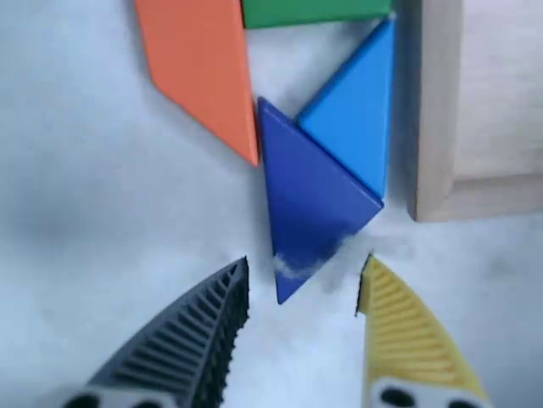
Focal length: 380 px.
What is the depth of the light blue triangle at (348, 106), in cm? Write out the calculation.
Actual size ≈ 2.2 cm
Opposite edges: (308, 104), (388, 109)
Apparent size = sqrt((388 - 308)^2 + (109 - 104)^2) = 80 px
Depth = focal length * actual size / apparent size = 380 * 2.2 / 80 = 10.5 cm
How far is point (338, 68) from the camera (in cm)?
10.8
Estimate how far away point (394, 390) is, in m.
0.08
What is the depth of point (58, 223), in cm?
12.7
